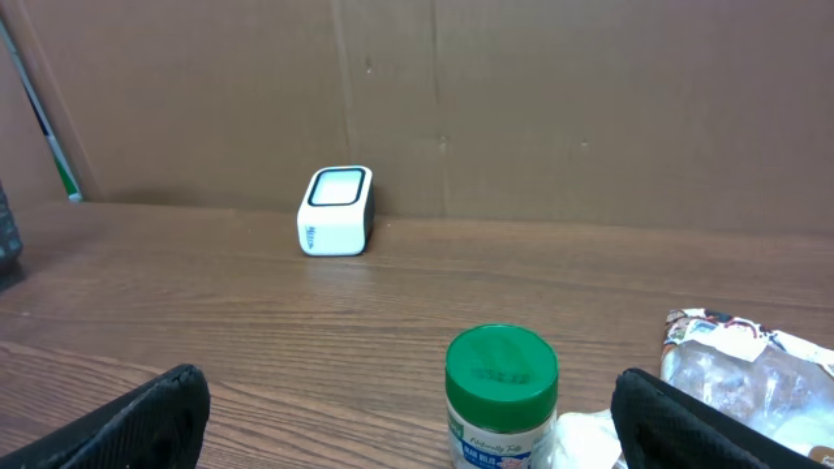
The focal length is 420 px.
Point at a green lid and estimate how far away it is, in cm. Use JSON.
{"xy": [502, 364], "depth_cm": 24.1}
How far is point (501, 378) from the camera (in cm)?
23.3
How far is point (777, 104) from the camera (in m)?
0.471
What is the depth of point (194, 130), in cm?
74.6
